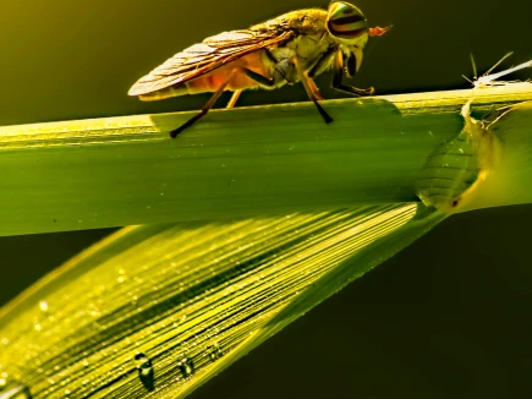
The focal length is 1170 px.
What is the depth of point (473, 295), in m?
0.088
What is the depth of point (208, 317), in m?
0.049
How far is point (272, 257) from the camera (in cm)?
4.9
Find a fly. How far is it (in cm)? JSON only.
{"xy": [268, 58], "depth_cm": 7.1}
